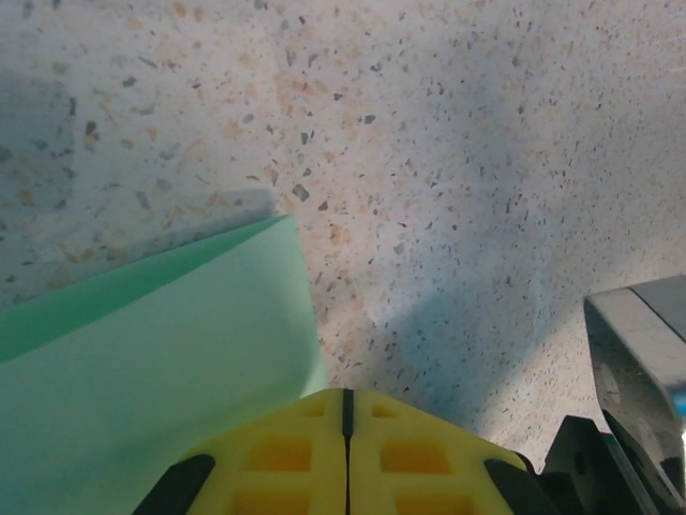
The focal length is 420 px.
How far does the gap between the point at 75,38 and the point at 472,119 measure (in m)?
0.11

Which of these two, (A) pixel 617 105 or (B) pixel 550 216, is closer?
(B) pixel 550 216

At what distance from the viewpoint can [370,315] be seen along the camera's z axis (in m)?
0.12

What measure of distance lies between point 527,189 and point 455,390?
0.285ft

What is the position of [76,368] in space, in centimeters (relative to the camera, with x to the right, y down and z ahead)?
(-4.1, 1.7, 6.3)

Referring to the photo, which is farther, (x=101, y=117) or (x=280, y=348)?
(x=280, y=348)

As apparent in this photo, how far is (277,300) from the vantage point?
91mm

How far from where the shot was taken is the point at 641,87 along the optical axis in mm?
232

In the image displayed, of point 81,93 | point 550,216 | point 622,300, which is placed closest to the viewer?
point 81,93

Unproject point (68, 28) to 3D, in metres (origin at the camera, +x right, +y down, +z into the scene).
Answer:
(-0.044, -0.036, 0.066)

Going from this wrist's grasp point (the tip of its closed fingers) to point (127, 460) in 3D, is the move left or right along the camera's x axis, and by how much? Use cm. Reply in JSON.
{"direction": "left", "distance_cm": 3.7}

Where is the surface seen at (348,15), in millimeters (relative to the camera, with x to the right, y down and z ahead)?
(1, -58, 99)

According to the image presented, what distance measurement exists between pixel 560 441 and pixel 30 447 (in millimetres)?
146

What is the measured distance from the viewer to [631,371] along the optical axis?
8.3 cm

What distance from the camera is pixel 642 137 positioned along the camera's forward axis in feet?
0.81

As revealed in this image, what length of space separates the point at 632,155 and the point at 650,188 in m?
0.05

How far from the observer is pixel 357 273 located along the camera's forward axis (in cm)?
11.8

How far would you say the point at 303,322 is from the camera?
0.10 m

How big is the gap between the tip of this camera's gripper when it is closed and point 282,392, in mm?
16

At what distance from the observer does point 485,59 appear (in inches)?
5.35

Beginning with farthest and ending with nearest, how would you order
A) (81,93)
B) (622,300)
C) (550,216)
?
(550,216), (622,300), (81,93)

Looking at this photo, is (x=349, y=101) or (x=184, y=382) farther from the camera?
(x=349, y=101)

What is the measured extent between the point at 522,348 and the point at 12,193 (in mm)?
198

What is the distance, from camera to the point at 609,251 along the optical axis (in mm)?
251

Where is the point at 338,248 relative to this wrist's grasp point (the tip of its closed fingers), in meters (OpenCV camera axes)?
(-0.003, -0.037, 0.018)

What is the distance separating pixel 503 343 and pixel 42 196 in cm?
17.4

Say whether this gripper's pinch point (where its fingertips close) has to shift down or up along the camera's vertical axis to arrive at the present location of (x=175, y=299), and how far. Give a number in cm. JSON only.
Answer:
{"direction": "up", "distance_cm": 2.7}
